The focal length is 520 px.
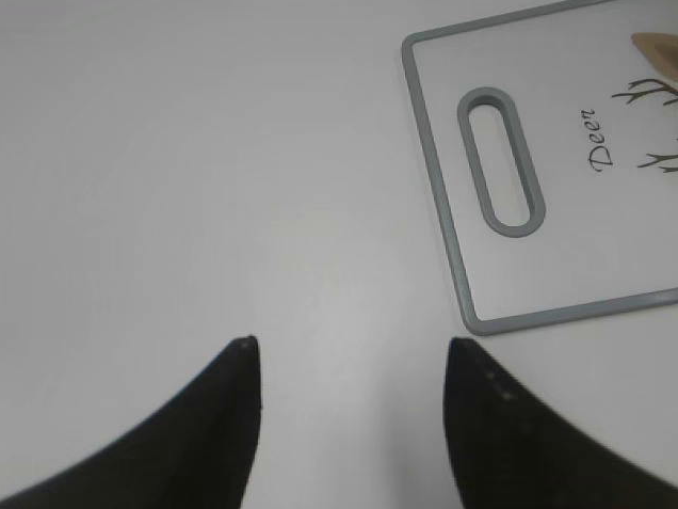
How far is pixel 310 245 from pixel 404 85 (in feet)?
0.454

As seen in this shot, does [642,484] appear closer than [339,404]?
Yes

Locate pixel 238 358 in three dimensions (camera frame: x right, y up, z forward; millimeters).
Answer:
(-20, -21, 106)

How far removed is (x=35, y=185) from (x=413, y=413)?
0.322 meters

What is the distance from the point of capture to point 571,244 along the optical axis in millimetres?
334

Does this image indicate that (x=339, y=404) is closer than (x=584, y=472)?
No

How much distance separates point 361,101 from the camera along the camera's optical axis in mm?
384

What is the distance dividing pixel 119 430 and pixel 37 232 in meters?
0.159

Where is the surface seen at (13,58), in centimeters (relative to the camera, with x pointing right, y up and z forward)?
(-27.0, 16.3, 43.3)

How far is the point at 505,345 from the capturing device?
0.331 meters

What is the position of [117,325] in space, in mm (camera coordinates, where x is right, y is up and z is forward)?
(-152, -49, 365)

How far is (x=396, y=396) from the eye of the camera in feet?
1.087

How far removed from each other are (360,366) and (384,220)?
9.9cm

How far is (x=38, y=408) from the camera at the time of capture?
35.7 centimetres

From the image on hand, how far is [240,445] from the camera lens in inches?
4.06

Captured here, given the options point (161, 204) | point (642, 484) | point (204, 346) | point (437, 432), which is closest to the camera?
point (642, 484)

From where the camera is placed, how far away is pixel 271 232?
36.8 cm

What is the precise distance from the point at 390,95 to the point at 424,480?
0.853 feet

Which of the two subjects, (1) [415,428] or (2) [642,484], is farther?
(1) [415,428]

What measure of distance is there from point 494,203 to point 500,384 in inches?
10.74

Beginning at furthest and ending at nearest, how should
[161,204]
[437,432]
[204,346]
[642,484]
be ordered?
1. [161,204]
2. [204,346]
3. [437,432]
4. [642,484]

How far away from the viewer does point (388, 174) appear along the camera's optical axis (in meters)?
0.368

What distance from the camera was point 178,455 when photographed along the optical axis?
0.074 meters
